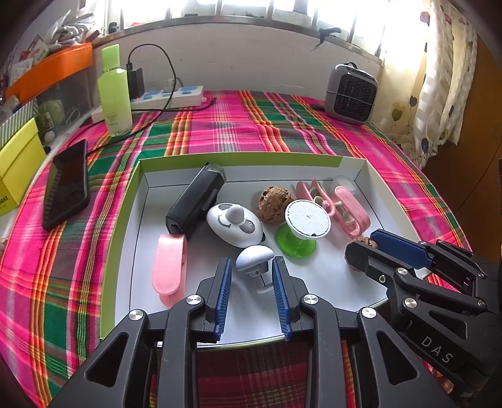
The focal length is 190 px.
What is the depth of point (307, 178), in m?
0.197
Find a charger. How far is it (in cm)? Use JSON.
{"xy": [136, 83], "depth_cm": 27.2}
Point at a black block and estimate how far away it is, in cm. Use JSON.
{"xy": [196, 201], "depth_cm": 13.6}
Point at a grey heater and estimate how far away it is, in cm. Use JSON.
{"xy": [350, 94], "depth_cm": 31.2}
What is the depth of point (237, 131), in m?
0.259
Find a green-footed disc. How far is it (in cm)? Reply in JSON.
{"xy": [301, 229], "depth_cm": 12.1}
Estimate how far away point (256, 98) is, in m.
0.382
